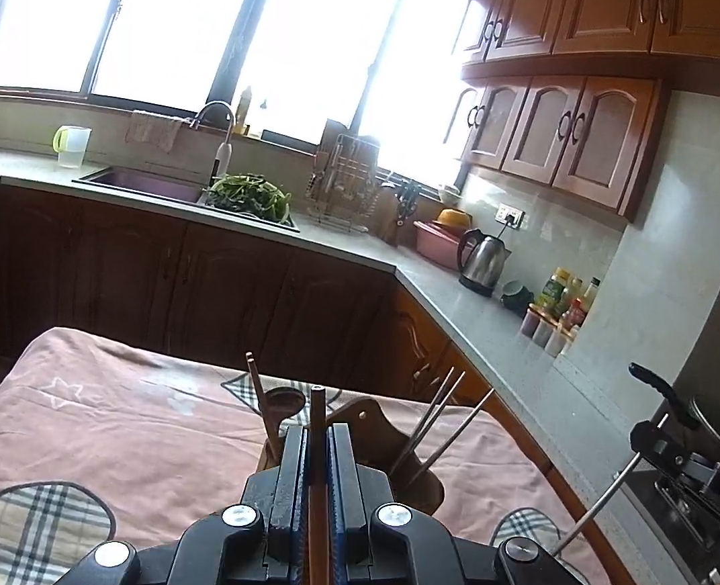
Find a brown holder and give the pixel. Format: JSON
=> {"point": [419, 481]}
Is there a pink cloth in this image? Format: JSON
=> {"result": true}
How much further away from here is pixel (x=359, y=125) than the wooden spoon located at (x=281, y=403)? In m, please. Roughly is fine. Format: JSON
=> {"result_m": 1.7}
How much distance lies between pixel (x=486, y=32) and pixel (x=281, y=105), point to point? In m, please. Roughly is fine. Format: JSON
=> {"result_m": 1.0}
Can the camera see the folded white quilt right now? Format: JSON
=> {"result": false}
